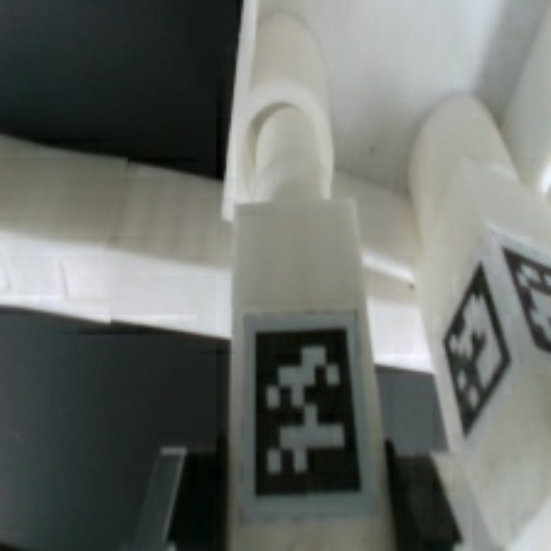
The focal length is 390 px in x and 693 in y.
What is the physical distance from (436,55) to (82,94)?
13.0 cm

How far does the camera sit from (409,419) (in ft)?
0.745

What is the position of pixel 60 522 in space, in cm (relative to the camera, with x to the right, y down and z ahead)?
(-14.6, 9.5, 26.0)

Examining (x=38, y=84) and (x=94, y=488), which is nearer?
(x=38, y=84)

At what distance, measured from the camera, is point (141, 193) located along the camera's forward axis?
5.64 inches

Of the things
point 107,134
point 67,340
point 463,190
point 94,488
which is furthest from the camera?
point 94,488

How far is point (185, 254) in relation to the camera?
0.135m

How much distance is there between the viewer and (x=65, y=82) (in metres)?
0.143

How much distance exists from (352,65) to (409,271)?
1.91 inches

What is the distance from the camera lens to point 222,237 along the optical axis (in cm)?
14.1

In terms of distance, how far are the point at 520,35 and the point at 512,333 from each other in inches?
2.79

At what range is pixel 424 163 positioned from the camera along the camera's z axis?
15.2 centimetres

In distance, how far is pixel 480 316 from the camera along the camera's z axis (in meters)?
0.114

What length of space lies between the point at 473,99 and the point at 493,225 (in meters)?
0.041

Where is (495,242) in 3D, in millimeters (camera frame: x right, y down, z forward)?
(64, -5, 115)

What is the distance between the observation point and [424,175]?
151 millimetres

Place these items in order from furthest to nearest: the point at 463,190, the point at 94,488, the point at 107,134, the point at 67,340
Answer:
the point at 94,488
the point at 67,340
the point at 107,134
the point at 463,190

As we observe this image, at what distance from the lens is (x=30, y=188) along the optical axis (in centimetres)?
13.5

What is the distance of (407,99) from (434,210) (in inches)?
1.02

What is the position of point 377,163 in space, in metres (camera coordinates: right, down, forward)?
(0.040, -0.025, 0.159)

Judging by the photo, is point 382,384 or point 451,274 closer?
point 451,274

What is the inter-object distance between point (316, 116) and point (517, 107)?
3.25 inches
